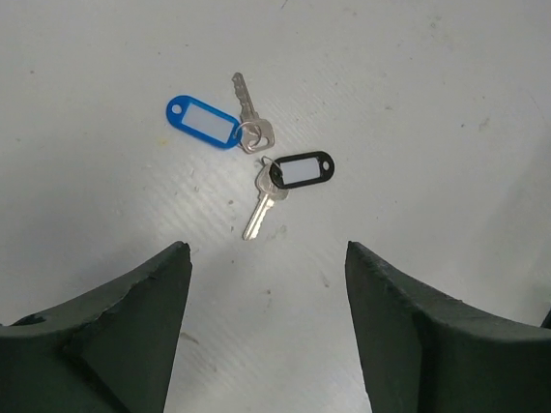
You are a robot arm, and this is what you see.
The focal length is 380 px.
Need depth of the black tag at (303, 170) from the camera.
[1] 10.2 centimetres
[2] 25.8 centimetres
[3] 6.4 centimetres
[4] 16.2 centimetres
[2]

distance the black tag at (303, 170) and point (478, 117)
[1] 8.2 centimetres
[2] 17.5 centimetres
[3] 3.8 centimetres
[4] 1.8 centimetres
[2]

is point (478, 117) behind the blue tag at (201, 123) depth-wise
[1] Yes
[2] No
[1]

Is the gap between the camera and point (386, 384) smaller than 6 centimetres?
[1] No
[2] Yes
[1]

